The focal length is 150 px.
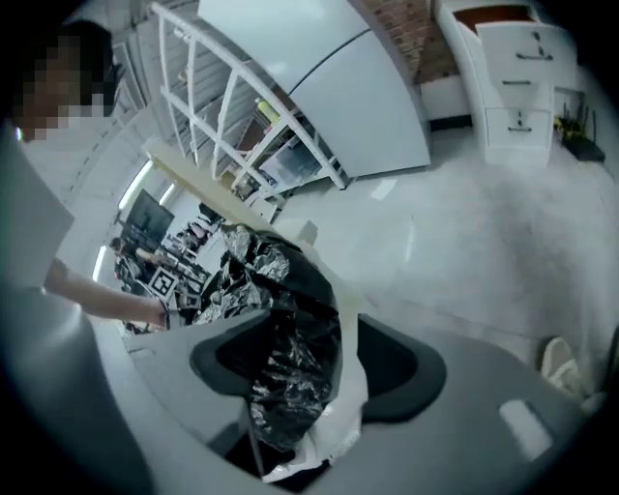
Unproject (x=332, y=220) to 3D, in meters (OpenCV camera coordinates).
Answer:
(0.121, -0.156, 0.882)

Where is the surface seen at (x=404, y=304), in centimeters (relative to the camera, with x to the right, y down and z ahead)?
(29.1, 18.3, 39.9)

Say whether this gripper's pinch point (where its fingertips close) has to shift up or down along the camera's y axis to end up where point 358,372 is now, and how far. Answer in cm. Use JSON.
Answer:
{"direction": "down", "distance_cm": 34.0}

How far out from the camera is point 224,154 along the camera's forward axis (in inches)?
71.03

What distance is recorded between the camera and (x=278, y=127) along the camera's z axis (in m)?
0.75

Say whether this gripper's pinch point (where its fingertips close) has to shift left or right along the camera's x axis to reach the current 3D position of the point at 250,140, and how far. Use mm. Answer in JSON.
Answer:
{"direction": "left", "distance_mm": 923}

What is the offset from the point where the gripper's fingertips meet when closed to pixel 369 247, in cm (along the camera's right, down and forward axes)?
(25.3, -4.6, 49.5)

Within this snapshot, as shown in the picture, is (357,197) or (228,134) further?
(228,134)

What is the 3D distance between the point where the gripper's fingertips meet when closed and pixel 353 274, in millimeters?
522

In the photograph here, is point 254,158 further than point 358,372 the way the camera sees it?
Yes

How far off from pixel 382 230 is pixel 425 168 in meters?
0.43

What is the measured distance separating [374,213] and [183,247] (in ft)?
17.09

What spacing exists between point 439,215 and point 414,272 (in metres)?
0.25

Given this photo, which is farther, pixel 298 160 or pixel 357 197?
pixel 298 160

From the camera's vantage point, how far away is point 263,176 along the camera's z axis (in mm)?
1604

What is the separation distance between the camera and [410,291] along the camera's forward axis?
40.6 cm

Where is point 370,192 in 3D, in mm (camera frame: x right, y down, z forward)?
(335, -307, 777)

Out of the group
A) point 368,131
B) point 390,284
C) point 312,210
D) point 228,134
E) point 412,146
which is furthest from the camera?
point 228,134

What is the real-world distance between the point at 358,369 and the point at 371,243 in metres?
0.48

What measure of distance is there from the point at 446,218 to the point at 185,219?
6730 mm

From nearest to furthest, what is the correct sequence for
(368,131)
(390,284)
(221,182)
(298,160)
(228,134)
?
(390,284) → (368,131) → (298,160) → (228,134) → (221,182)

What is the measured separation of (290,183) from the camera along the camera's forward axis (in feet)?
4.02

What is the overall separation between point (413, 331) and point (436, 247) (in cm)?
28.2

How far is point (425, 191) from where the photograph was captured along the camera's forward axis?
21.18 inches

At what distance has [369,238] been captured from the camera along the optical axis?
2.057 ft

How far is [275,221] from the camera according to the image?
1.53 m

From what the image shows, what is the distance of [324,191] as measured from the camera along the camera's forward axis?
116.5 centimetres
